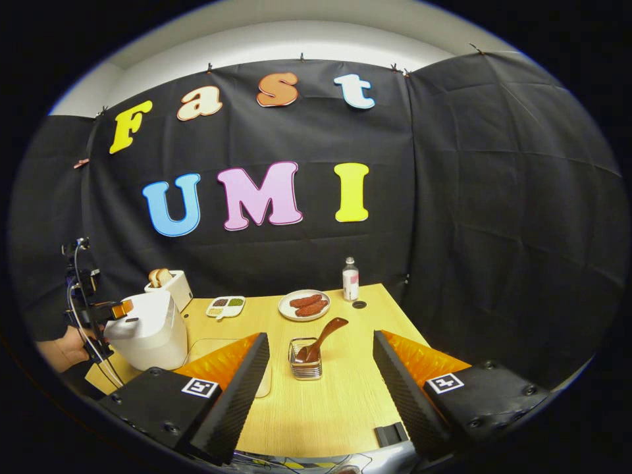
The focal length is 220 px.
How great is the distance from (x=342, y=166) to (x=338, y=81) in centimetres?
58.5

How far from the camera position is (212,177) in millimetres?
855

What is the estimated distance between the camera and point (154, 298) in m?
0.55

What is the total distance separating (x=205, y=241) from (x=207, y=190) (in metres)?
0.28

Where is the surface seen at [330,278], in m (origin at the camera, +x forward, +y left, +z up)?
(1.015, -0.069, -0.228)

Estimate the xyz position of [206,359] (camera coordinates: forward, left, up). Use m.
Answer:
(0.093, 0.066, -0.082)

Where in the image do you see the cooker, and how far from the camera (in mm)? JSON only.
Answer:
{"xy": [152, 328], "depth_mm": 378}

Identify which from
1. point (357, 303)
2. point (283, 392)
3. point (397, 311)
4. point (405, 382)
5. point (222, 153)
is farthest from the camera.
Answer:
point (222, 153)

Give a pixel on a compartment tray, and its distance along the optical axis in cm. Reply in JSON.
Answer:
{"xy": [225, 306], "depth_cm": 79.6}

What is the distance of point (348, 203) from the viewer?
0.95m

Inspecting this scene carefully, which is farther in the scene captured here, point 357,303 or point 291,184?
point 291,184

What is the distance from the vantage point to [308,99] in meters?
0.83

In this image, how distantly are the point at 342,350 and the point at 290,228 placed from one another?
626 millimetres

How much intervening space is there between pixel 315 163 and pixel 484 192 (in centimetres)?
74.6

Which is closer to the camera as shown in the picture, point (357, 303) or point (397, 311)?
point (397, 311)

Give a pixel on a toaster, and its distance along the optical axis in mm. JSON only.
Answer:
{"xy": [170, 284], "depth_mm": 711}

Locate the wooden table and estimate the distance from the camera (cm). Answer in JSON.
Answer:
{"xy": [349, 395], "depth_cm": 34.8}

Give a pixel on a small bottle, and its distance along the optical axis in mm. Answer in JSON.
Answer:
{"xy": [349, 278], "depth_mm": 743}

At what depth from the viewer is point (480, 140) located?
22.84 inches

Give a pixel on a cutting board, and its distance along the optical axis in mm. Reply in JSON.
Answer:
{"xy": [211, 345], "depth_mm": 556}

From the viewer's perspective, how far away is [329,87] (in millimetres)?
831

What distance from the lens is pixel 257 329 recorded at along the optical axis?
65.2 centimetres

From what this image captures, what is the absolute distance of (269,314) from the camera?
2.437 ft
